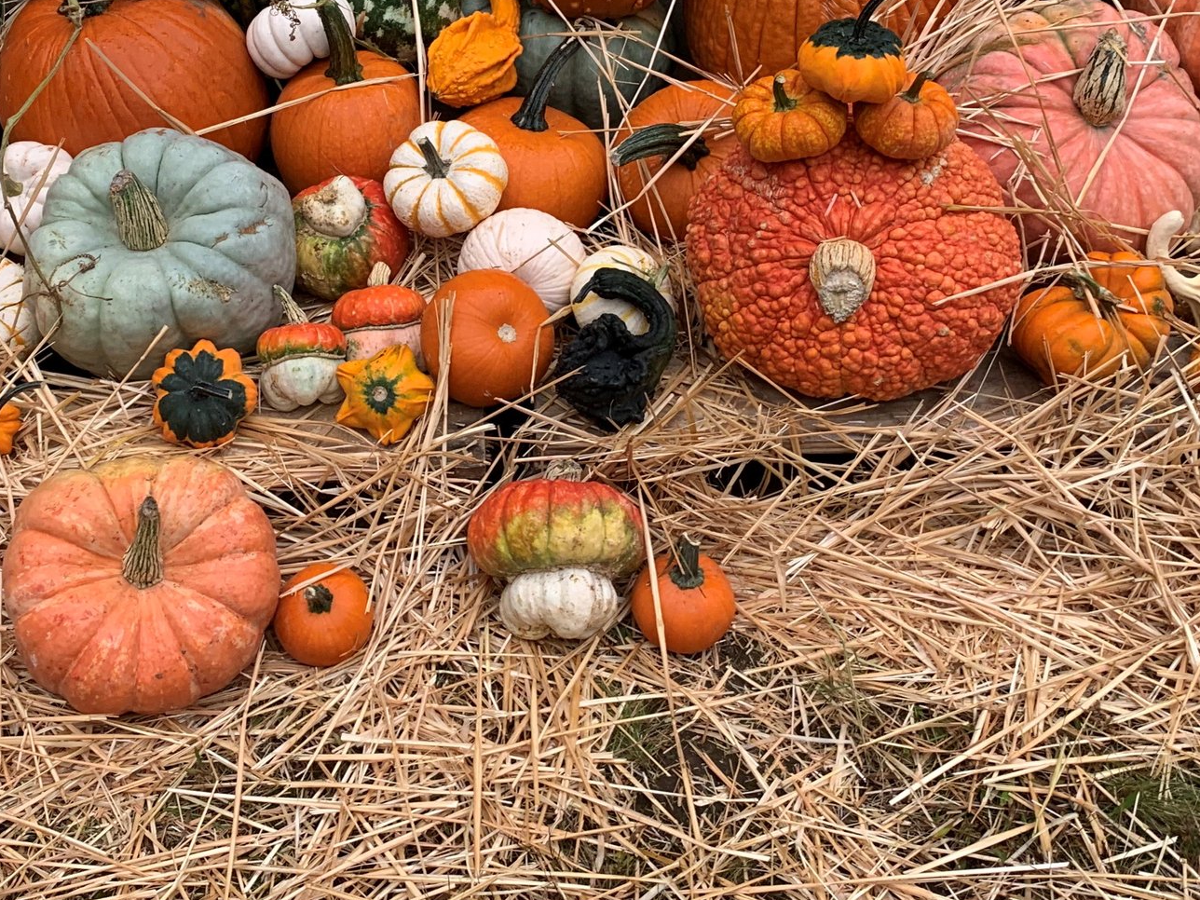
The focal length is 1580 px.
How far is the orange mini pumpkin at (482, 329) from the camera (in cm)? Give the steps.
Endpoints: (487, 269), (487, 406)
True size ≈ 28.2 cm
Apparent size = 406 - 269 = 137 px
Distance = focal length × true size / apparent size = 1580 × 28.2 / 137 = 325.2 cm
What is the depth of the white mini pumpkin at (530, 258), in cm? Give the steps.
Endpoints: (467, 234), (572, 281)
True size ≈ 25.3 cm
Apparent size = √((572 - 467)² + (281 - 234)²) = 115 px
Distance = focal length × true size / apparent size = 1580 × 25.3 / 115 = 347.6 cm
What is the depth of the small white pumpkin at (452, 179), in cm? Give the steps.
Endpoints: (383, 179), (508, 179)
True size ≈ 27.8 cm
Apparent size = 508 - 383 = 125 px
Distance = focal length × true size / apparent size = 1580 × 27.8 / 125 = 351.4 cm
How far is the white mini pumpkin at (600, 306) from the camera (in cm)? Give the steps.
Endpoints: (570, 288), (663, 288)
True size ≈ 19.5 cm
Apparent size = 663 - 570 = 93 px
Distance = focal length × true size / apparent size = 1580 × 19.5 / 93 = 331.3 cm
